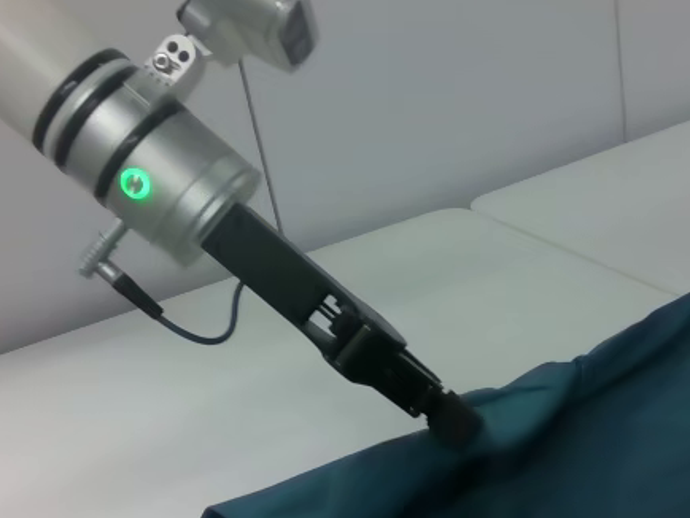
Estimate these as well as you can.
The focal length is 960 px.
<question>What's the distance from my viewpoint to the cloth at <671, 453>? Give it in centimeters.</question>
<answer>Roughly 49.8 cm.</answer>
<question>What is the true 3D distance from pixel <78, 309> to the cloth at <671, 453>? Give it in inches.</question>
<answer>It comes to 21.4 in.</answer>
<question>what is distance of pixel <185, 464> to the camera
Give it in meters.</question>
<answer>Depth: 0.588 m.</answer>
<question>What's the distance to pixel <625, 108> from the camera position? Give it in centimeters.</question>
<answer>About 99.7 cm from the camera.</answer>
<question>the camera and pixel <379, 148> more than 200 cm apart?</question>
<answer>No.</answer>
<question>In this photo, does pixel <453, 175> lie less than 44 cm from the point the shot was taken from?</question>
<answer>No.</answer>
